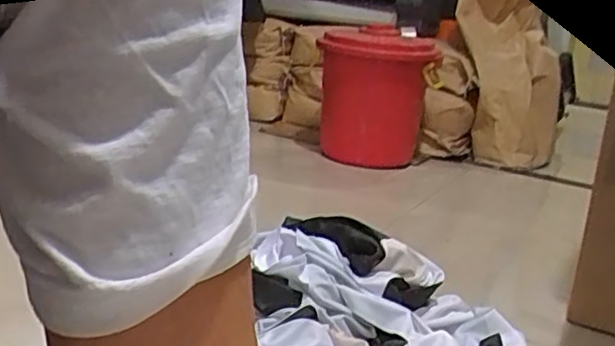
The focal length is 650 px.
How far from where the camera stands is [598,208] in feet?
2.79

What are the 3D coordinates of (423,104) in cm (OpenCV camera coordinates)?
(31.7, -18.6, 176.2)

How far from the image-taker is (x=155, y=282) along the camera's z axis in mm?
230

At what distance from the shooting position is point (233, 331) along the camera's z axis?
25.6cm

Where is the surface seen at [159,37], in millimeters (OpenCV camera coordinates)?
(-52, -48, 228)

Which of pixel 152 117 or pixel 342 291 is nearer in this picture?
pixel 152 117

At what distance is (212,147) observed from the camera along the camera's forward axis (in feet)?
0.81

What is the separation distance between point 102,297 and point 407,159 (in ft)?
5.26

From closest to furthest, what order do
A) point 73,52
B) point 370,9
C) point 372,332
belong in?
point 73,52
point 372,332
point 370,9

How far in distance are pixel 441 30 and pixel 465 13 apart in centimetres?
14.8

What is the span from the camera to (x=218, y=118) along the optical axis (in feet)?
0.81

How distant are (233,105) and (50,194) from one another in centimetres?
7.6

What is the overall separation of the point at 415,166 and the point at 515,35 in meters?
0.46

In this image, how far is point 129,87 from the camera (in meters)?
0.23

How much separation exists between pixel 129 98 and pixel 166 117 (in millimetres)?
14

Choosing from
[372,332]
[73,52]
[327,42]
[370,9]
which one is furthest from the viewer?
[370,9]

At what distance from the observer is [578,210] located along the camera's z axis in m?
1.68

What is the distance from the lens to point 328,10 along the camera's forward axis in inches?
75.48

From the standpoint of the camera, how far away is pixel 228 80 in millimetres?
254

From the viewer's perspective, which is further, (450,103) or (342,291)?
(450,103)

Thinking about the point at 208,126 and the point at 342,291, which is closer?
the point at 208,126

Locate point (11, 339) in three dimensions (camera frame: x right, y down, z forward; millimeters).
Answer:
(-219, 123, 478)
